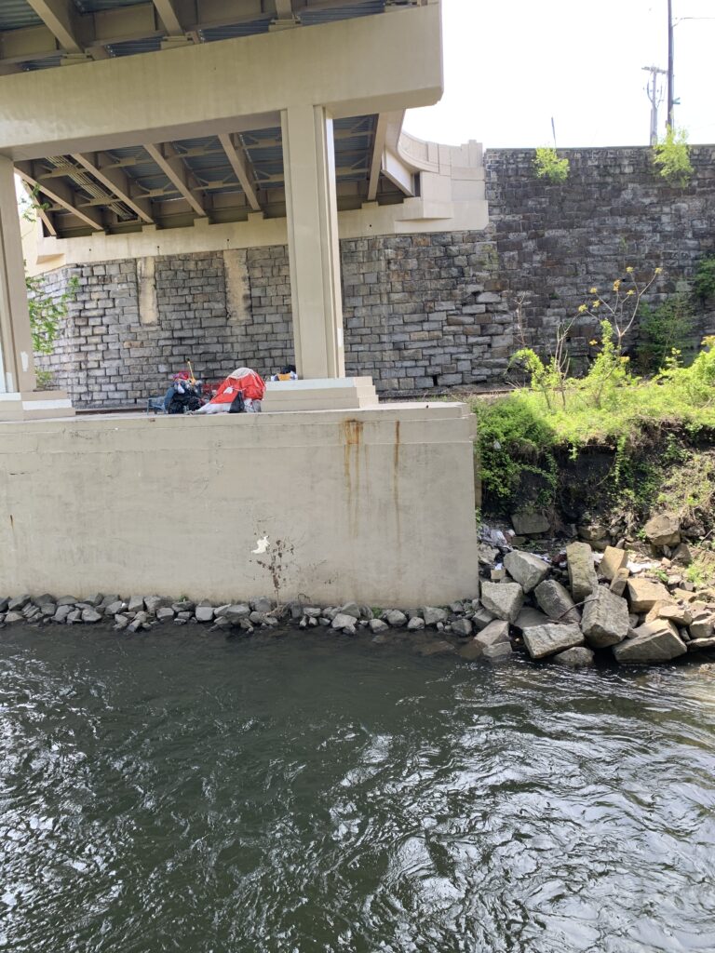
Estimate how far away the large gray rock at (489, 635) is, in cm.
555.5
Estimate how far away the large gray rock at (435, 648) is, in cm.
559.0
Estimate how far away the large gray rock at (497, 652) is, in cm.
544.5
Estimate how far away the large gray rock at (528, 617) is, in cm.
580.9
